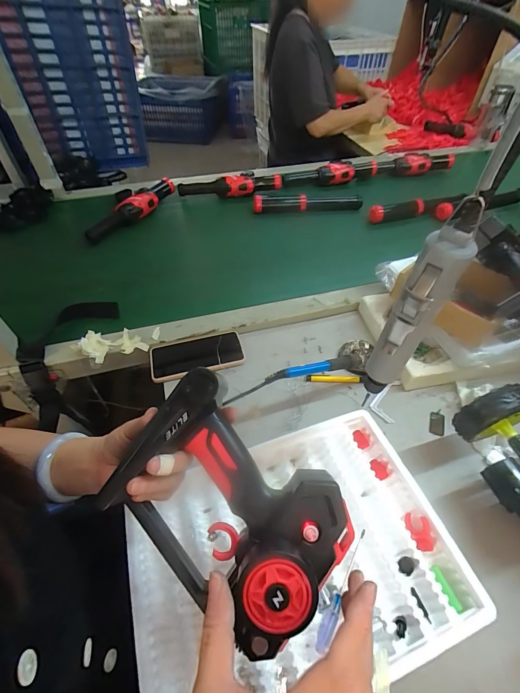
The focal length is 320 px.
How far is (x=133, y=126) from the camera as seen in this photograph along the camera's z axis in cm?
108.4

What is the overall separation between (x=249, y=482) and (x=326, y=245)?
2.177ft

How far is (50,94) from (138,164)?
0.297 m

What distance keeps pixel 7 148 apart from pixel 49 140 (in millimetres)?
200

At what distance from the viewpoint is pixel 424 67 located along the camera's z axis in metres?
1.307

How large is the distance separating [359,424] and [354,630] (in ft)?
1.046

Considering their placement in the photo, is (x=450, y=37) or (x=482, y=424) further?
(x=450, y=37)

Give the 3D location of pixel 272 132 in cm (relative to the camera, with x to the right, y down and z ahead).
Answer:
(5.4, -91.6, 138.0)

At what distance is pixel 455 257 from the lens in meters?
0.213

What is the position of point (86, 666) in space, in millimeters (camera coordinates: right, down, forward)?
(-138, 254, 256)

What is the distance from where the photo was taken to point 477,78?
1.416 m

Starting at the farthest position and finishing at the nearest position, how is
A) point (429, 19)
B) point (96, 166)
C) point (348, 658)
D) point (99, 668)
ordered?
1. point (429, 19)
2. point (96, 166)
3. point (99, 668)
4. point (348, 658)

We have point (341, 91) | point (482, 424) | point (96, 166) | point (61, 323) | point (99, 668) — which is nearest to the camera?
point (99, 668)

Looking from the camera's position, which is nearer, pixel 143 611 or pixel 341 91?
pixel 143 611

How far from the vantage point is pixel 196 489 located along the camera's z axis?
0.416 metres

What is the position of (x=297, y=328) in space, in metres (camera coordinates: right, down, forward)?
(0.075, -0.036, 0.633)

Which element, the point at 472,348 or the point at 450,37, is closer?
the point at 472,348

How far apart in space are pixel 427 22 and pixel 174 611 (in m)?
1.907

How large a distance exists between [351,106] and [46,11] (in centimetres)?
103.8

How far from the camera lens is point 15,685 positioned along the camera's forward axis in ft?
0.636

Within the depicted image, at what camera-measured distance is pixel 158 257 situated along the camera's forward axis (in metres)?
0.764

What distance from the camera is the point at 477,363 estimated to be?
0.499 metres

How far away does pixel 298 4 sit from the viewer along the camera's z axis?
3.588 ft
